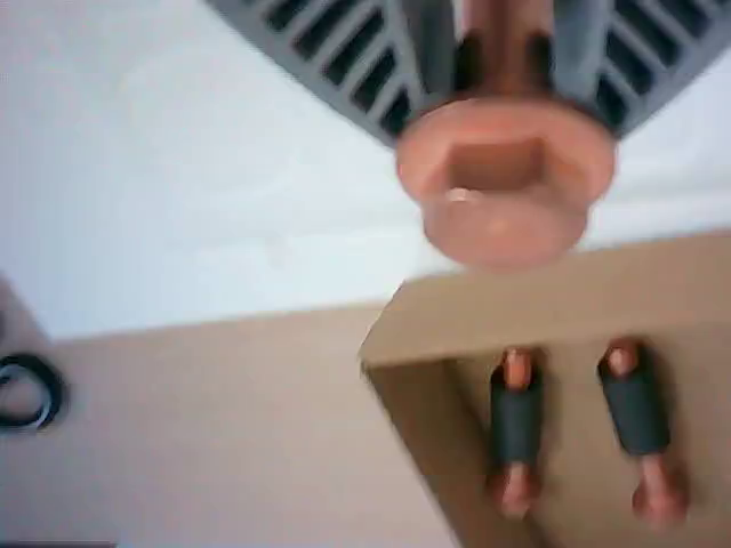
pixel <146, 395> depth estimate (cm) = 28.2
